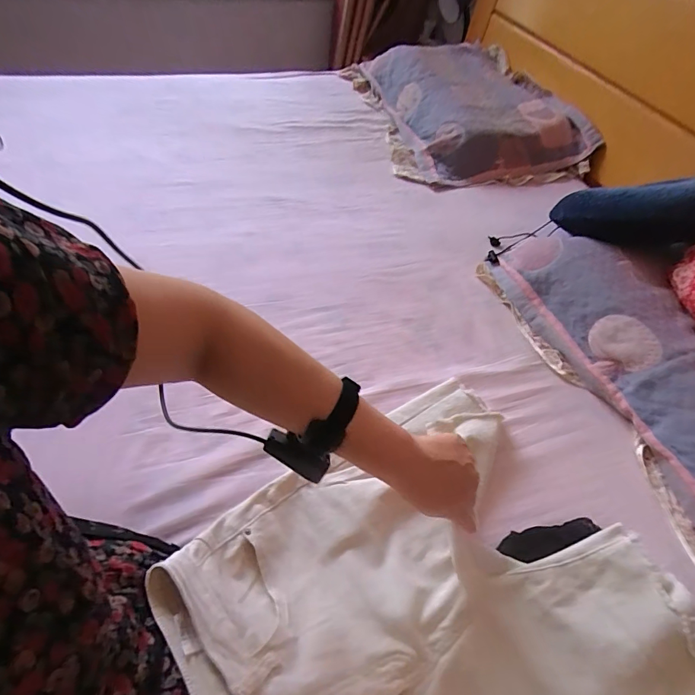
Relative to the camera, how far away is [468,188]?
1034 mm

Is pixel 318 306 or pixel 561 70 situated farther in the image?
pixel 561 70

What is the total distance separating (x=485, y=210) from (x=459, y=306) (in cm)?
34.1

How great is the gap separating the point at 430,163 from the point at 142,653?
1088 mm

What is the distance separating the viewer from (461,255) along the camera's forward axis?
0.857m

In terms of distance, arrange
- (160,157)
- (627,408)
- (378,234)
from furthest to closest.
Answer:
(160,157) > (378,234) > (627,408)

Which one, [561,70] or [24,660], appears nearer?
[24,660]

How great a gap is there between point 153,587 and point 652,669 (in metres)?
0.491

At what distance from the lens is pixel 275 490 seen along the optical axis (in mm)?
516

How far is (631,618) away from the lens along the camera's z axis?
436 millimetres

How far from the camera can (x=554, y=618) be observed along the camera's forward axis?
439mm

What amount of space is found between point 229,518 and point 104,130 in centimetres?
119.2

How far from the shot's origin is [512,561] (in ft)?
1.574

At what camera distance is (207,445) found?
56.8 cm

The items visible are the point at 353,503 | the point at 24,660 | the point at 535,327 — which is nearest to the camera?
the point at 24,660

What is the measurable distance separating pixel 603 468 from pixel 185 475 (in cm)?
57.8

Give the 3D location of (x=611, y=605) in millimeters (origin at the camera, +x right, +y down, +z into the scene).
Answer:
(283, 276, 446)

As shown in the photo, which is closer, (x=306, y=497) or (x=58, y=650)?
(x=58, y=650)

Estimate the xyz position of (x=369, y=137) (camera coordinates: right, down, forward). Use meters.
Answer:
(0.065, -0.612, 1.211)

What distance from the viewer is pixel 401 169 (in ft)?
3.530

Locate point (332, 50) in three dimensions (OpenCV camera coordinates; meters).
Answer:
(-0.060, -1.184, 1.659)

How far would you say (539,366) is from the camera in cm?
70.0

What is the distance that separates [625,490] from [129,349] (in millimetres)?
636
